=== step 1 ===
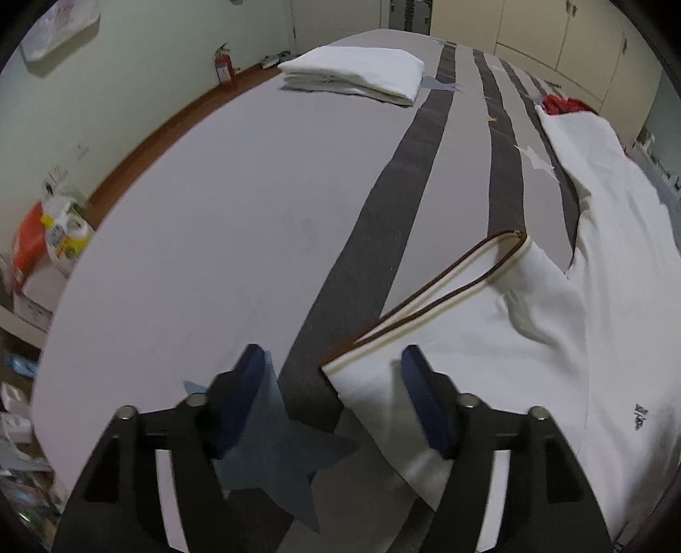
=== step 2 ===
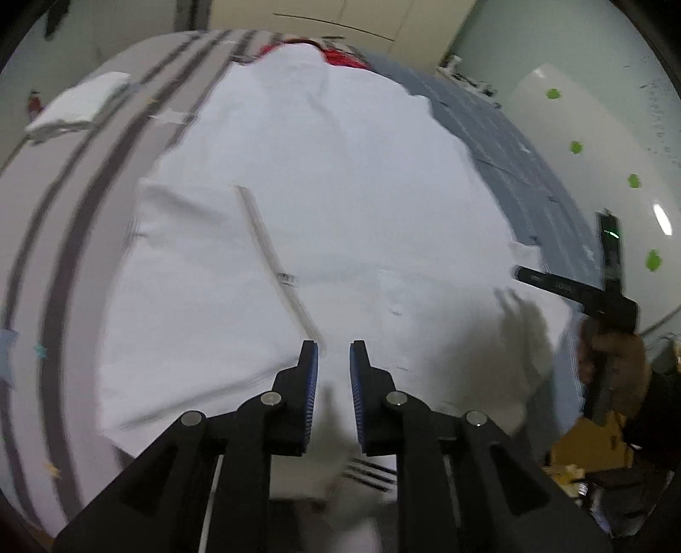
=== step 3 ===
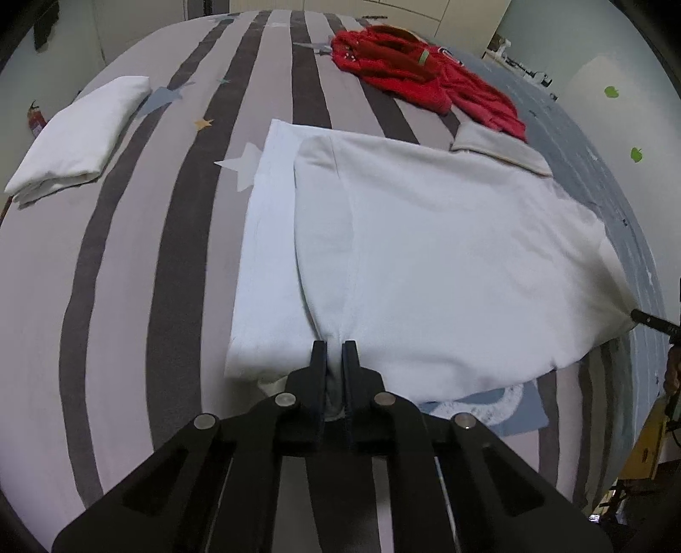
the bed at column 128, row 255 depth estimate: 16cm.
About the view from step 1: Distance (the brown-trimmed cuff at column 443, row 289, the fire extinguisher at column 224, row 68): 200cm.
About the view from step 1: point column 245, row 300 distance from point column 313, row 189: 11cm.
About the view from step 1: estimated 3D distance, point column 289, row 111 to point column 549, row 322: 37cm.
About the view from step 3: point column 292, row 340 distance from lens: 15cm.
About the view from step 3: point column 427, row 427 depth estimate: 7cm.
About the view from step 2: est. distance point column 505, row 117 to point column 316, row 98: 137cm.
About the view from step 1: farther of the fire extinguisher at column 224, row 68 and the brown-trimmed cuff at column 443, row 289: The fire extinguisher.
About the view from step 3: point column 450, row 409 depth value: 15cm.
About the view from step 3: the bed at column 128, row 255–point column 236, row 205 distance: 10cm.
